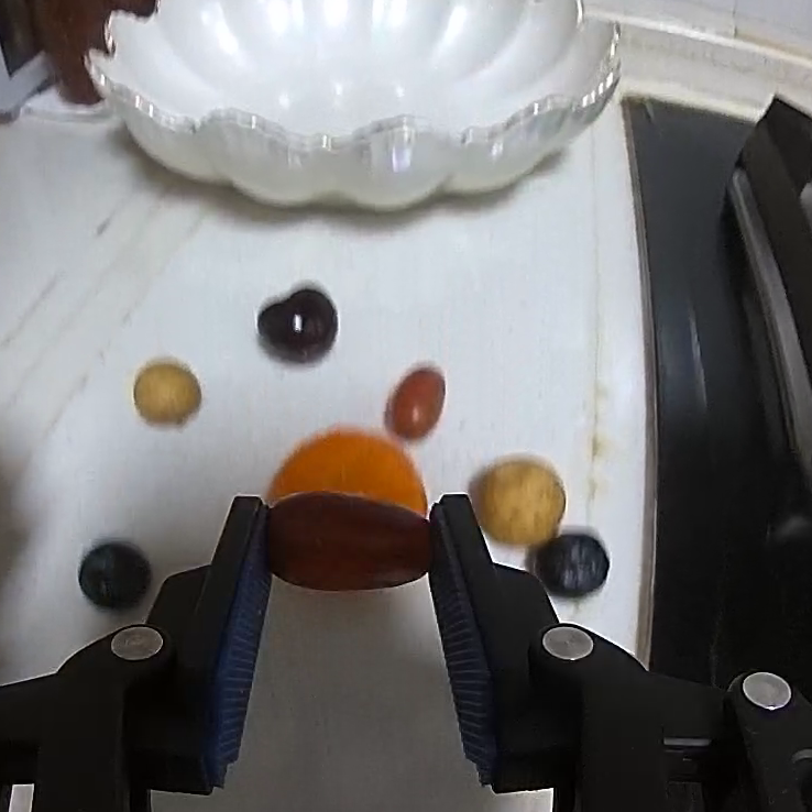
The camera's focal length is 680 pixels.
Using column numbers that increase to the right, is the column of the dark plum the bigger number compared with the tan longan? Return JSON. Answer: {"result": "yes"}
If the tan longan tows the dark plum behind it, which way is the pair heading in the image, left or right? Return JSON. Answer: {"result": "left"}
